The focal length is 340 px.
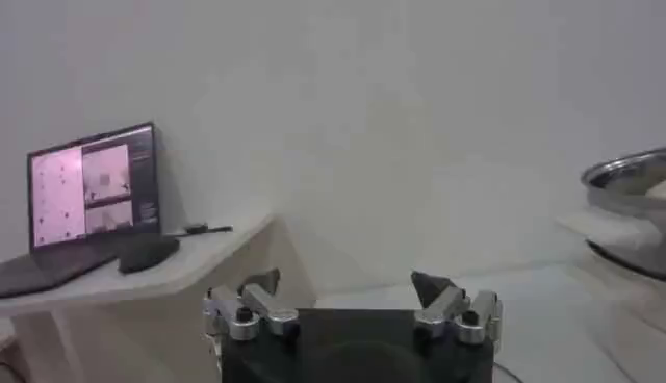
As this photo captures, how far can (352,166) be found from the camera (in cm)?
70.2

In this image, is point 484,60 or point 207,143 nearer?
point 484,60

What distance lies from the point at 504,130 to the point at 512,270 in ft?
0.88

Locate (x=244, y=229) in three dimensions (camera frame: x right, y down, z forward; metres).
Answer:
(-0.158, 0.068, 0.623)

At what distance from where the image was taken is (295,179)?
732mm

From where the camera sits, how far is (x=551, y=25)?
58.3cm

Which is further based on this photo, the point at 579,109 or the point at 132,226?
the point at 132,226

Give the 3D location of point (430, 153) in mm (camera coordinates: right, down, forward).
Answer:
(193, -75, 665)

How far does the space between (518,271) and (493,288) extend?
7.7cm

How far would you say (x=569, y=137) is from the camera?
0.61m

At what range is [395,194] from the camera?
69.3cm

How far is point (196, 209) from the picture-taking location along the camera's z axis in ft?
2.60

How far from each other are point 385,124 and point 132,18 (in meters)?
0.60

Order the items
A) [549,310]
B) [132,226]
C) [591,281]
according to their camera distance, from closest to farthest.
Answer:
[591,281] < [549,310] < [132,226]

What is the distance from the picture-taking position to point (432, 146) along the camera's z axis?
662 mm

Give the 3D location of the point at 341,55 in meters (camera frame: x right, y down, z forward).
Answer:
(0.022, -0.266, 0.668)

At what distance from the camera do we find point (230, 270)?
31.64 inches

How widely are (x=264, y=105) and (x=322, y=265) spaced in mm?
365

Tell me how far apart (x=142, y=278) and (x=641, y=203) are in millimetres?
557

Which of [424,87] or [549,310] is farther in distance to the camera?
[424,87]

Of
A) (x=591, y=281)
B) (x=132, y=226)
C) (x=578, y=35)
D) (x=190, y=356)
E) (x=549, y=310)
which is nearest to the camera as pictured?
(x=591, y=281)

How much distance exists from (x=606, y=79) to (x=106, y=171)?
101.2 cm

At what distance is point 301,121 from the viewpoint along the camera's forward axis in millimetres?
708
